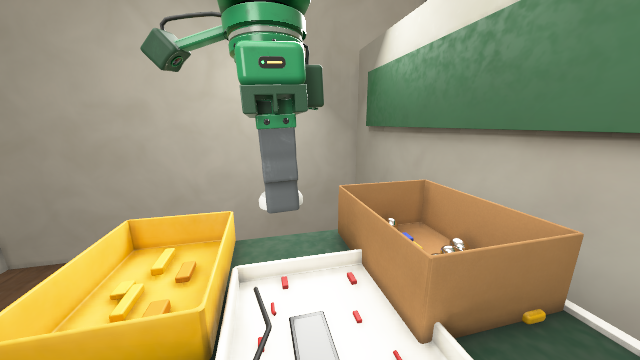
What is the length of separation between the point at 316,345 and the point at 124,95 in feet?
7.997

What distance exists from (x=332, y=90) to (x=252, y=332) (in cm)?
223.9

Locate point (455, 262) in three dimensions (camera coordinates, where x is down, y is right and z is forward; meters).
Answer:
(0.168, 0.277, 0.485)

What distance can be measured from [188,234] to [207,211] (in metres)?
1.537

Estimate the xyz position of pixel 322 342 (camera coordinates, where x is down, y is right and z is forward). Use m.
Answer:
(0.349, 0.005, 0.511)

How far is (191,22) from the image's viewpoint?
1980mm

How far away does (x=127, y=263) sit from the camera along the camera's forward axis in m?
0.823

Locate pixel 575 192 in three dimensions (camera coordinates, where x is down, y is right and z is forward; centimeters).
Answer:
(4.0, 81.5, 75.8)

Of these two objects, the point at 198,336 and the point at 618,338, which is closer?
the point at 198,336

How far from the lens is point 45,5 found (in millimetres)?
1747

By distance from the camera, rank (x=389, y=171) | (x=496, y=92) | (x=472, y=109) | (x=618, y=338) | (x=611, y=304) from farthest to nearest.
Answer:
1. (x=389, y=171)
2. (x=472, y=109)
3. (x=496, y=92)
4. (x=611, y=304)
5. (x=618, y=338)

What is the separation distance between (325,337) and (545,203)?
887 millimetres

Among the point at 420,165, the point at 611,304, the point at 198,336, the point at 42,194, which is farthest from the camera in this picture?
the point at 42,194

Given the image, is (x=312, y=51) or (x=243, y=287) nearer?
(x=243, y=287)

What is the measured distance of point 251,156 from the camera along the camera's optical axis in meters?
2.340

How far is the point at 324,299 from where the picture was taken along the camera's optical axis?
64.8 cm

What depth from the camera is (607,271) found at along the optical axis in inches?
27.44

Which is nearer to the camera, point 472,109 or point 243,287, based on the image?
point 243,287

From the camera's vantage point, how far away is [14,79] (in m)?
1.797

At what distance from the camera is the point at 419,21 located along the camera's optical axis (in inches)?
55.92

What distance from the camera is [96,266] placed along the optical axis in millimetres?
704

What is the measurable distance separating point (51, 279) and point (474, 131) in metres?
1.521

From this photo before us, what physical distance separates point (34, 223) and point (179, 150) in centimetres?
133.2
